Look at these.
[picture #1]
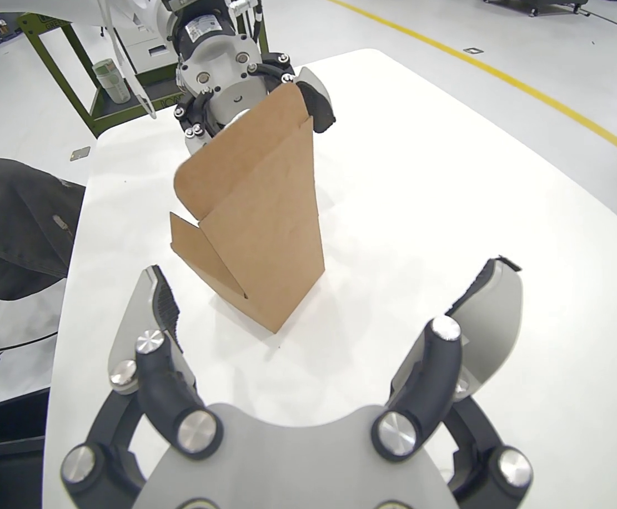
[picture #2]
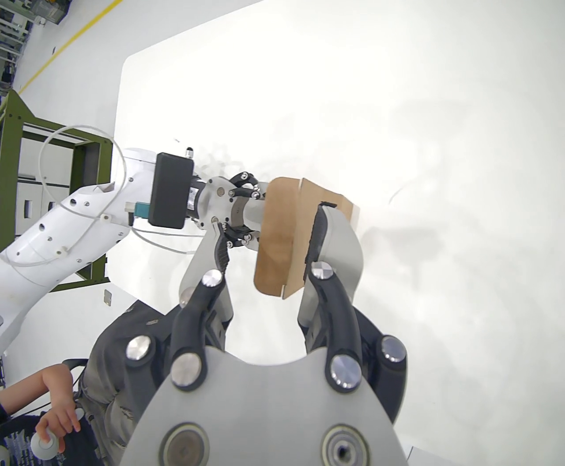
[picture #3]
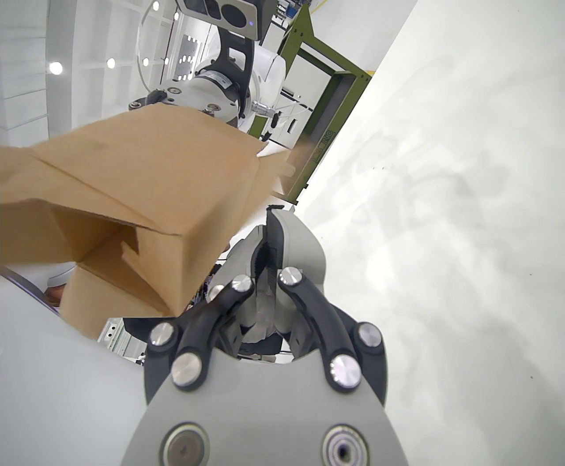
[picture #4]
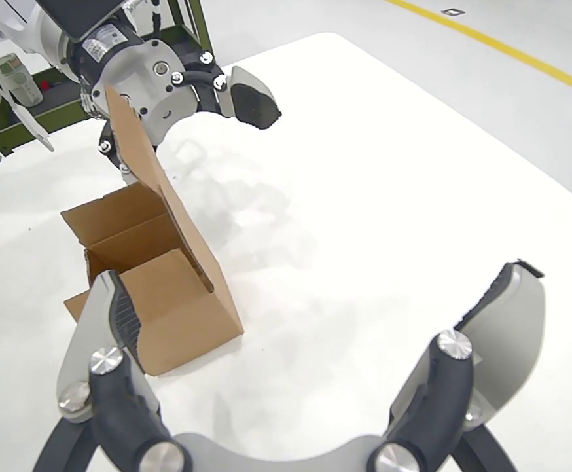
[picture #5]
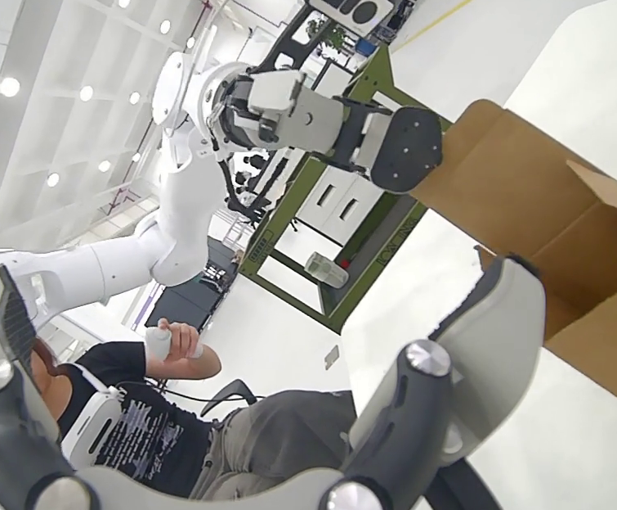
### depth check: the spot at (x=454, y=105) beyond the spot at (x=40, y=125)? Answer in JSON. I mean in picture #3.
{"result": false}

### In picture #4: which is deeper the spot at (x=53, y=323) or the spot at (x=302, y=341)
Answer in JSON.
{"result": "spot at (x=53, y=323)"}

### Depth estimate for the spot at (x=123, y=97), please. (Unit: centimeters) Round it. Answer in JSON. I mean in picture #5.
{"result_cm": 562}

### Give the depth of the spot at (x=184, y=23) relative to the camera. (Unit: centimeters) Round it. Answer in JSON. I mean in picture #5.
{"result_cm": 632}

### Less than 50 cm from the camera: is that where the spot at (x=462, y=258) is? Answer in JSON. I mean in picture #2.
{"result": true}

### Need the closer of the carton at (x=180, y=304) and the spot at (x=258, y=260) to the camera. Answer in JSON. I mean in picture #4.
{"result": "carton at (x=180, y=304)"}

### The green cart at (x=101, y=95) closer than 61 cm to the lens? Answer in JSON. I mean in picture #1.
{"result": false}

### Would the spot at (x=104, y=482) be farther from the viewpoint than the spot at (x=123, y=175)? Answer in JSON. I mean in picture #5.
{"result": false}

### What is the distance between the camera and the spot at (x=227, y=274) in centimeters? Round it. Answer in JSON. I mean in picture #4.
{"result_cm": 30}

